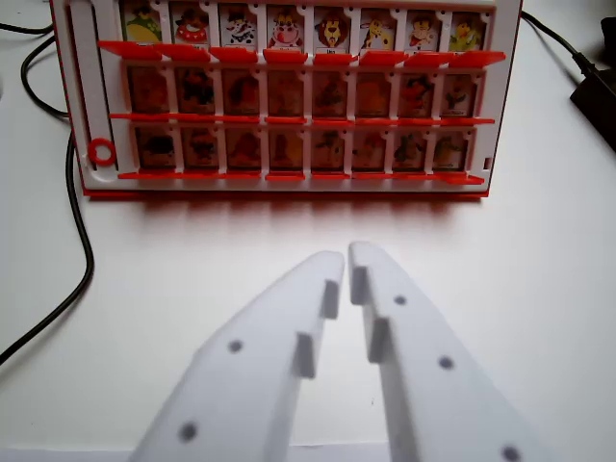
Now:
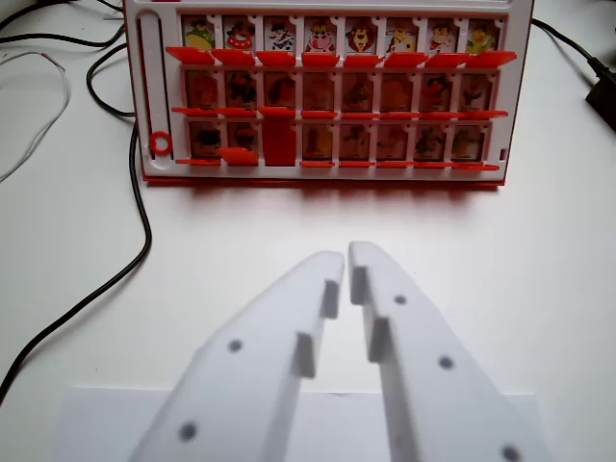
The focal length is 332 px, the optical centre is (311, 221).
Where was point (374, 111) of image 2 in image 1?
[349, 115]
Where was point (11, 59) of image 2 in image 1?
out of view
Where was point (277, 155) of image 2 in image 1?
[241, 165]
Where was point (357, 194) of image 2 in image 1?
[332, 208]
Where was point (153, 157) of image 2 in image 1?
[94, 167]
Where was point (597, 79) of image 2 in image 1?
[582, 77]
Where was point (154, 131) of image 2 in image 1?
[93, 138]
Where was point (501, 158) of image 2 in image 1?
[486, 167]
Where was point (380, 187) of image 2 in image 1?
[357, 199]
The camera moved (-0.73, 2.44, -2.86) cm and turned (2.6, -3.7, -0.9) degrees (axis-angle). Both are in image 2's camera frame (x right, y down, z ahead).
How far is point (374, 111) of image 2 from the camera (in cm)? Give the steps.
Match in image 1: (349, 115)
Lens distortion: small
Corrected for the turn = (349, 115) rotated by (-2.6, 3.7, 0.9) degrees = (372, 131)
Disparity in y = 131 - 111 = 20 px
Pixels from centre = 131 - 221 = -90 px
Depth = (focal length * move down - pixels from centre * move ahead) / disparity = (332 * 2.44 - (-90) * (-2.86)) / 20 = (810.08 - 257.4) / 20 = 552.68 / 20 = 27.6 cm
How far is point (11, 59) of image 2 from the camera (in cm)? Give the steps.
Match in image 1: out of view, so can't triangulate
Estimated depth ~ 38.1 cm
